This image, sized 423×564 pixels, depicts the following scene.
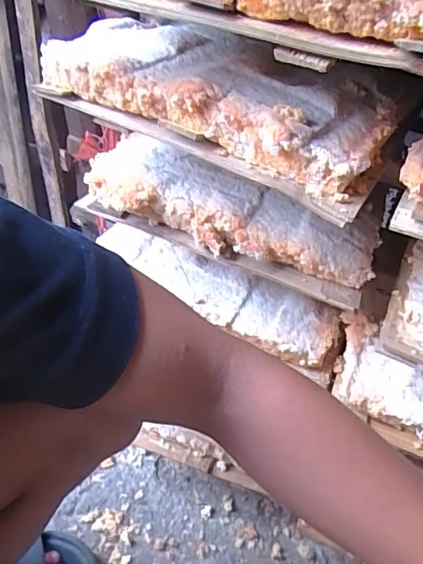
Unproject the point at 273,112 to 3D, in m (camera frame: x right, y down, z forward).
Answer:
(0.034, -0.092, 0.260)

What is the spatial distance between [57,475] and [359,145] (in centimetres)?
25.1

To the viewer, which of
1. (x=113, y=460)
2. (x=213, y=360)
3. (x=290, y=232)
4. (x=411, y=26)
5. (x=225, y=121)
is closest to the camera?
(x=411, y=26)

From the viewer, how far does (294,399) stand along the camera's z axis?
0.797 feet

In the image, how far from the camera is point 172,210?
0.35 m

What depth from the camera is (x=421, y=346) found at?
1.003 feet

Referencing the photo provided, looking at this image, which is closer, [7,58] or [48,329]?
[48,329]

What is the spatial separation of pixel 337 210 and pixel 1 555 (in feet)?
0.92

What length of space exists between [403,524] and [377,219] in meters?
0.23

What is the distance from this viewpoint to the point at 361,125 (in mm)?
283

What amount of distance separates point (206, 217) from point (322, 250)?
8.4 cm

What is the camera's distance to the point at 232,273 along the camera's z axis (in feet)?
1.32

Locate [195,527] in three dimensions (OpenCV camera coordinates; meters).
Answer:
(-0.018, 0.290, 0.589)

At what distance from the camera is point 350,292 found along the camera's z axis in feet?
1.11

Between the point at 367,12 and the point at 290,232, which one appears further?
the point at 290,232

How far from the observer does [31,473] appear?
26.9 centimetres

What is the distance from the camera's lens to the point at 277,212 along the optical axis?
351 mm

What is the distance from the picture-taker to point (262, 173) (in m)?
0.28

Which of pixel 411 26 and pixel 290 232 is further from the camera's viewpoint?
pixel 290 232

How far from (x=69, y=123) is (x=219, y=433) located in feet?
1.07

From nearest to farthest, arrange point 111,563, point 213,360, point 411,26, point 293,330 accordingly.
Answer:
point 411,26, point 213,360, point 293,330, point 111,563

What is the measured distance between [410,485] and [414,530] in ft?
0.06

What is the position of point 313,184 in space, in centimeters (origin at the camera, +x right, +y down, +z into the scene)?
(5.7, -5.4, 26.5)
